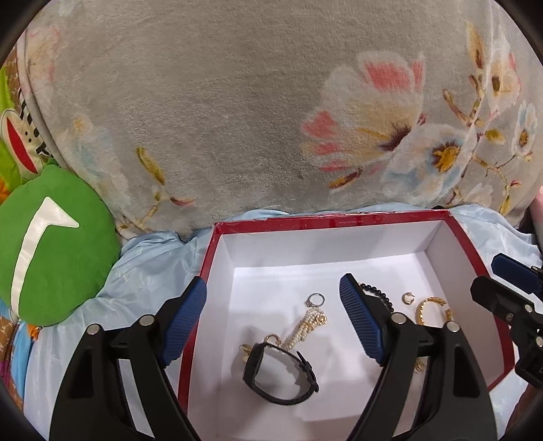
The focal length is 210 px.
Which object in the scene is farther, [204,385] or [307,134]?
[307,134]

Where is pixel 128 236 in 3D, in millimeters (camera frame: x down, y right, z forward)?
(34, -303, 368)

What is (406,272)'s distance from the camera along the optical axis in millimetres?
259

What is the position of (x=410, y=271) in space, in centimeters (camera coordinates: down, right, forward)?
(7.7, 21.0, 25.8)

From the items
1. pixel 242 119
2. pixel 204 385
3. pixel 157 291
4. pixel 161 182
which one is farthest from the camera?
pixel 161 182

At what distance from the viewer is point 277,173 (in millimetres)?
293

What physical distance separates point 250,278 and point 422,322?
24.9 centimetres

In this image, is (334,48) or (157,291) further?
(157,291)

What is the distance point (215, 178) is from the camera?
0.958 ft

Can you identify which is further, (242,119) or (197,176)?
(197,176)

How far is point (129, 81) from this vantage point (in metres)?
0.17

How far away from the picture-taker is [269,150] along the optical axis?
26.4cm

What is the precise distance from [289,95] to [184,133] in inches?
5.42

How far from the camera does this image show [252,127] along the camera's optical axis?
0.779 feet

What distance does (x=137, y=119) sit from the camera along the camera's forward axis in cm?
20.8

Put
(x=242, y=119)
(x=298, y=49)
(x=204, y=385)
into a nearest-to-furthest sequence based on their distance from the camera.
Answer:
(x=204, y=385) → (x=298, y=49) → (x=242, y=119)

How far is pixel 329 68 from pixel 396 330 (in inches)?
9.44

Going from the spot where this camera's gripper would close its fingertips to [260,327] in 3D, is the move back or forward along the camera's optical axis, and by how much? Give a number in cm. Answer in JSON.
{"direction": "forward", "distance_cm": 9.9}

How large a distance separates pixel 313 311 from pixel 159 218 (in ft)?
0.98

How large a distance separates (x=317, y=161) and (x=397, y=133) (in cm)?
12.8

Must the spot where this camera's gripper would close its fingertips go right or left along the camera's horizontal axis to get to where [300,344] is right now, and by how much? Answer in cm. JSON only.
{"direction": "right", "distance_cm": 3.3}

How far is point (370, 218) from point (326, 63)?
188 millimetres

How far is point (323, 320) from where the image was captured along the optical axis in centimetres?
22.4

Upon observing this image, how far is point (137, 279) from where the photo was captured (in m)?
0.27

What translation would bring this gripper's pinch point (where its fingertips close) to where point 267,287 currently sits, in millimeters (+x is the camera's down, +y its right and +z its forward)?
(55, -5, 142)

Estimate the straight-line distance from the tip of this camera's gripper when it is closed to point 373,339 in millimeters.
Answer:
76

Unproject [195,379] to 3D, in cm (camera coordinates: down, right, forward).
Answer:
(13.5, -6.4, 13.1)
